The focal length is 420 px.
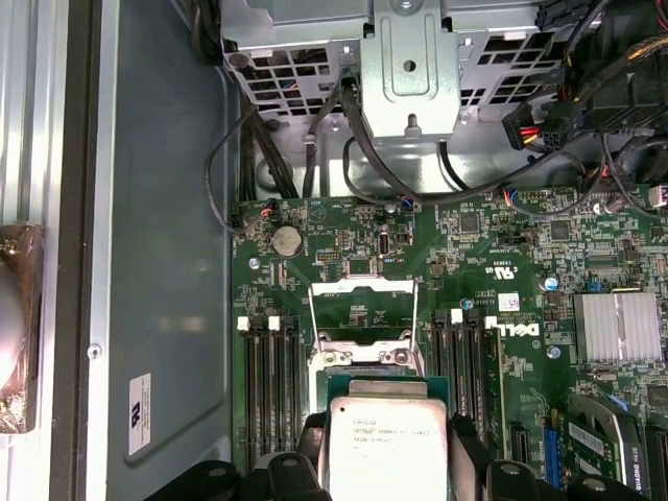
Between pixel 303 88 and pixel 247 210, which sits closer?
pixel 303 88

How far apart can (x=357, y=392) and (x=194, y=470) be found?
0.06m

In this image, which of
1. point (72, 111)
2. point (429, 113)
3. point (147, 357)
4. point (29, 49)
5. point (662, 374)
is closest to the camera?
point (72, 111)

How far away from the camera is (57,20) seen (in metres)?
0.34

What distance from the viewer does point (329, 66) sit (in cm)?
23.5

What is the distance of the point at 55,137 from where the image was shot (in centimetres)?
33.4

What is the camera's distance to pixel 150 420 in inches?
7.12

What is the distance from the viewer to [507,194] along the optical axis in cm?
25.6

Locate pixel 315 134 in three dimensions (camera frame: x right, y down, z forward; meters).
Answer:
(-0.012, -0.091, 0.302)

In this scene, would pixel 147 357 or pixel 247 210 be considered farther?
pixel 247 210

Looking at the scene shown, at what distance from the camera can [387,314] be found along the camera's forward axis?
274mm

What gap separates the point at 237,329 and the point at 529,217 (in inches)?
8.06

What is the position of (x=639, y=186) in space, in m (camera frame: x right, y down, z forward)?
(0.202, -0.047, 0.268)

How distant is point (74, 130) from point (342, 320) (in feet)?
0.61

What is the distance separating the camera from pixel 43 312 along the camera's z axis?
1.047 feet

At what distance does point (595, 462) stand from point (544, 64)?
0.720 feet

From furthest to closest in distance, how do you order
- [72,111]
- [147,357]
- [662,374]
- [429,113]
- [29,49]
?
[29,49] > [662,374] > [429,113] > [147,357] > [72,111]

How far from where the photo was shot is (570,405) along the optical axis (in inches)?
9.42

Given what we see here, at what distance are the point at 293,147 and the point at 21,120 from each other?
0.761ft

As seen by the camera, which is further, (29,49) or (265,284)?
(29,49)

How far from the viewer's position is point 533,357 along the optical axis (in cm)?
26.4

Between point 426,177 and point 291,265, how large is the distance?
0.373 feet

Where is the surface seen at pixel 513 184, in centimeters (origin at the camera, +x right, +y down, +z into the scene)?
(12.5, -5.1, 28.4)
